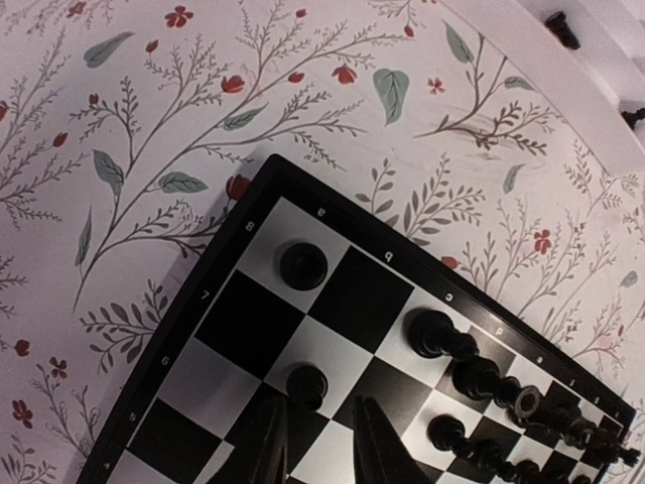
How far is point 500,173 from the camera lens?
16.3 cm

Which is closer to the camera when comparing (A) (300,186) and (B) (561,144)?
(A) (300,186)

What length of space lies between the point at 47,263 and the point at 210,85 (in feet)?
0.394

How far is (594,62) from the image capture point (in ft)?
0.603

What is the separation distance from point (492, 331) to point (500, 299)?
2.7cm

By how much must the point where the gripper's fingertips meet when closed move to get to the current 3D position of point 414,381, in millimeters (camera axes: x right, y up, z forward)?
(39, -7, 35)

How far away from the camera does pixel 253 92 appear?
15.3cm

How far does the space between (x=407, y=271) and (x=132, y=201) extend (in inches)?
4.91

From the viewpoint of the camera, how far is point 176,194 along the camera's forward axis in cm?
14.4

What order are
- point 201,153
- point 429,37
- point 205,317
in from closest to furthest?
point 205,317
point 201,153
point 429,37

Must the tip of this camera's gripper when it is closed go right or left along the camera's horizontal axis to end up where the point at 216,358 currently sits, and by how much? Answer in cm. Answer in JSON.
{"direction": "left", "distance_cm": 4.0}

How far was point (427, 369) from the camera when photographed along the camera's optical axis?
0.427 feet

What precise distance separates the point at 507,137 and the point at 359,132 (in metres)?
0.086

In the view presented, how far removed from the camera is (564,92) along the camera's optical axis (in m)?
0.160

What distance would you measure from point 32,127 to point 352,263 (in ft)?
0.611

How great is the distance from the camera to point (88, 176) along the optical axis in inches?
5.51

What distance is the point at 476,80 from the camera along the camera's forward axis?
0.551 ft

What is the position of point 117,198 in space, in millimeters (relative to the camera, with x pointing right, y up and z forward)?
(-94, 18, 141)

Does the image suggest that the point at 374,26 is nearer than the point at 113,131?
No

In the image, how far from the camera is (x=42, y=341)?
12.8 cm

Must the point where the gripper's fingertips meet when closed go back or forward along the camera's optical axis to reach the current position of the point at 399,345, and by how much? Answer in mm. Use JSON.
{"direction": "forward", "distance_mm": 37}

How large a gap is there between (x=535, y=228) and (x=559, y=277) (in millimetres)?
33

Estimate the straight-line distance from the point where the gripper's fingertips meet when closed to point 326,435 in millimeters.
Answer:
41

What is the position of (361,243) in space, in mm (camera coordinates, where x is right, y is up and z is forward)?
(16, -2, 133)

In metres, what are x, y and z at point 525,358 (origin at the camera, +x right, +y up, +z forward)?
(0.097, -0.057, 0.135)

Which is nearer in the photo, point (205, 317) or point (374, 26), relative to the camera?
point (205, 317)

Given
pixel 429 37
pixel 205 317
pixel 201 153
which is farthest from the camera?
pixel 429 37
